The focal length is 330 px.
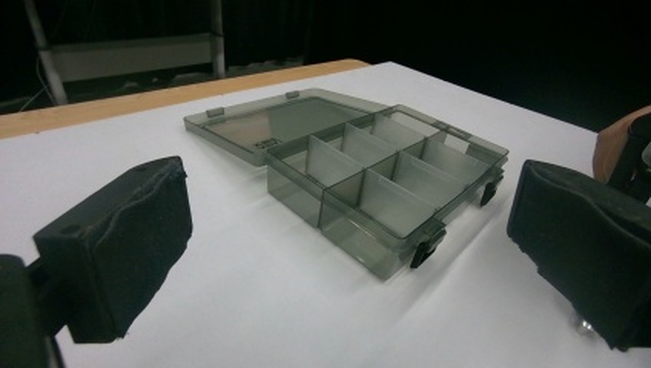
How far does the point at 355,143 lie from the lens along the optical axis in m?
0.322

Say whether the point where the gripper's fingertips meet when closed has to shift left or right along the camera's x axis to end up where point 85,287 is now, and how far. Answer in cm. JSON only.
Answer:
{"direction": "left", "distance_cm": 5.0}

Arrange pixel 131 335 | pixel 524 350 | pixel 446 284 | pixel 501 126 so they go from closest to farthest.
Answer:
1. pixel 131 335
2. pixel 524 350
3. pixel 446 284
4. pixel 501 126

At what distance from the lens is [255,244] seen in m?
0.237

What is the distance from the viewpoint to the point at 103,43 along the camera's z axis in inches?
57.90

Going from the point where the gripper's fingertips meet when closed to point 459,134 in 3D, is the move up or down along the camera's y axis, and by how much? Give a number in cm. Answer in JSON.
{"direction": "up", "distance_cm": 5.5}

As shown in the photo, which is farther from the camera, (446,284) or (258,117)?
(258,117)

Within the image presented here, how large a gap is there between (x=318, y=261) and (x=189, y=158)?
0.167 m

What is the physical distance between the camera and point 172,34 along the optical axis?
208.2 cm

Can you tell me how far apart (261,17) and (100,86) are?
1.187 m

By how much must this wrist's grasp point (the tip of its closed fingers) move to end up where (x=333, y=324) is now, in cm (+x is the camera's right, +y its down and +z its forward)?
(-0.5, 8.0, 8.2)

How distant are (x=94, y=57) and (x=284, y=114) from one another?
1.481 metres

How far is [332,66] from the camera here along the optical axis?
67.3 cm

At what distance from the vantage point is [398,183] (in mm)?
302

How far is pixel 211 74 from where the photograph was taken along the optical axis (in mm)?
2103

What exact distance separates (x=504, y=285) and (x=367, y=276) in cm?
10.0

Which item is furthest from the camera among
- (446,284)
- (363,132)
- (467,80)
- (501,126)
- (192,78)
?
(192,78)

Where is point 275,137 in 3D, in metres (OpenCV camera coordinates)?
(-0.054, -0.051, 0.359)

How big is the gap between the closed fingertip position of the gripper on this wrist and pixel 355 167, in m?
0.160

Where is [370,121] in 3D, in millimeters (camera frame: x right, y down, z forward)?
(48, -66, 354)

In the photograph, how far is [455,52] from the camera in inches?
37.26

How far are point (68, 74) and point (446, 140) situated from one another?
1660 mm

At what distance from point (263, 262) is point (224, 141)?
14.4 centimetres

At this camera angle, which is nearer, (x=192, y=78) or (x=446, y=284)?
(x=446, y=284)

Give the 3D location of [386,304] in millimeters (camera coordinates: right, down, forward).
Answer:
(38, 76, 210)

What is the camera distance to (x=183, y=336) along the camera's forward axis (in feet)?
0.577

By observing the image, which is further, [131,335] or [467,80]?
[467,80]
